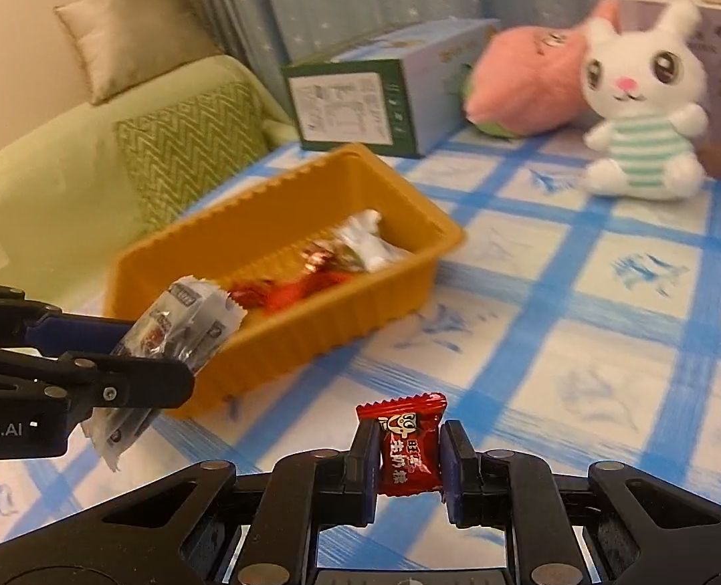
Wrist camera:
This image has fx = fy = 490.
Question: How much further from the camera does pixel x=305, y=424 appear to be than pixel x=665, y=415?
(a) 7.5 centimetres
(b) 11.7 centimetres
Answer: a

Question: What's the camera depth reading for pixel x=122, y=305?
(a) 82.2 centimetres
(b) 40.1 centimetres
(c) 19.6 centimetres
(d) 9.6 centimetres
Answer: b

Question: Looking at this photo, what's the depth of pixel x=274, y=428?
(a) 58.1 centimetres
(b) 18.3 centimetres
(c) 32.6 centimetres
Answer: c

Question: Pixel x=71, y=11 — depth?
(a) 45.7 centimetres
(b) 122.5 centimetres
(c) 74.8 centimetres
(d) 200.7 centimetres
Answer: b

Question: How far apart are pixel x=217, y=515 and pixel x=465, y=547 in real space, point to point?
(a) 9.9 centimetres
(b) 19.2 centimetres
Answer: b

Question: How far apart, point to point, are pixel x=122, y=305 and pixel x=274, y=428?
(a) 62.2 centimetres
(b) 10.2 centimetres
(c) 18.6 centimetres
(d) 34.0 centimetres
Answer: c

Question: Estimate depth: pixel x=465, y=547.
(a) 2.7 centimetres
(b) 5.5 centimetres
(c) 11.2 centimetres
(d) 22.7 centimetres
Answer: d

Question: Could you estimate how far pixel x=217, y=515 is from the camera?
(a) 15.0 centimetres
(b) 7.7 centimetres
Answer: b

